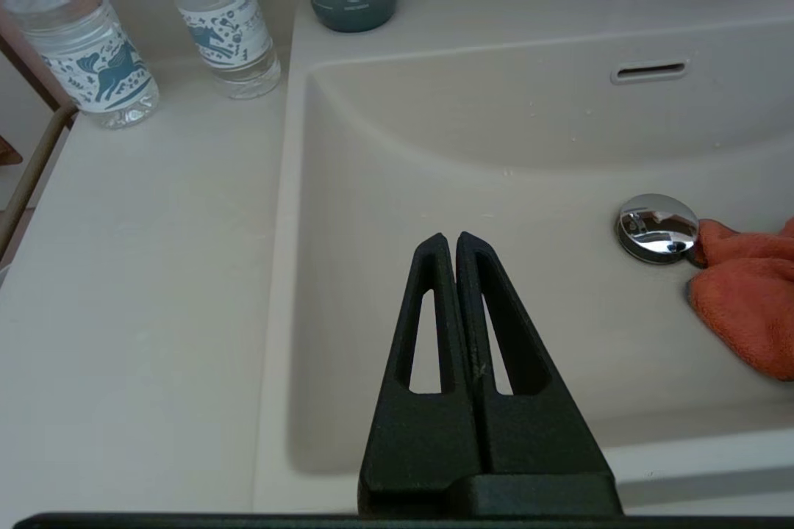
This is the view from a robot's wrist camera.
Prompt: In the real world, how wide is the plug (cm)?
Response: Around 6.8 centimeters, I'd say.

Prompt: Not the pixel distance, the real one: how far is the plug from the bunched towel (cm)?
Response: Around 9.9 centimeters.

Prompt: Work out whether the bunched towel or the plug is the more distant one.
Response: The plug.

